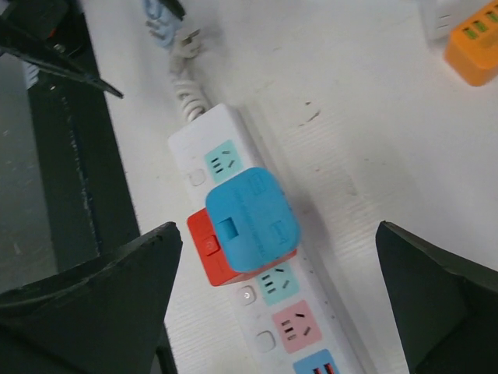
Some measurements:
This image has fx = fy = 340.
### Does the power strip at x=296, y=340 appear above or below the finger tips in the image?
below

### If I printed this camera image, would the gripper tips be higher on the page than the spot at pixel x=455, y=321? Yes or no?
yes

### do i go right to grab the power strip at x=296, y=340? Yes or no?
yes

